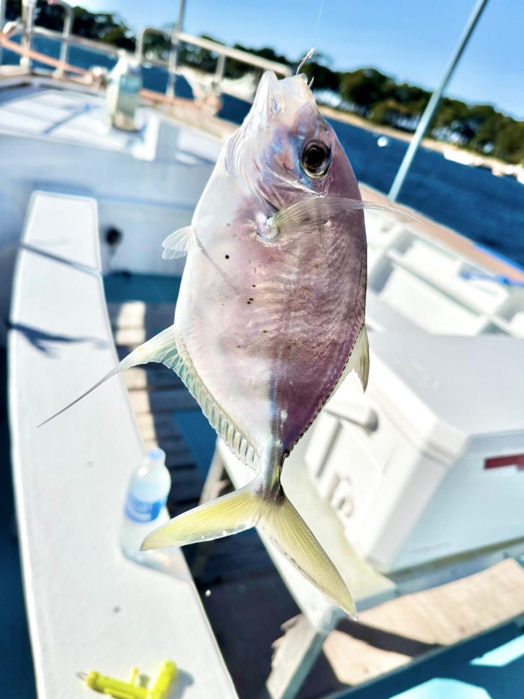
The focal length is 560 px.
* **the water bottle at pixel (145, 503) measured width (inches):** 2.9
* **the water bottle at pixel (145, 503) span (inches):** 7.9
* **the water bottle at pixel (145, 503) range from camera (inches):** 38.1
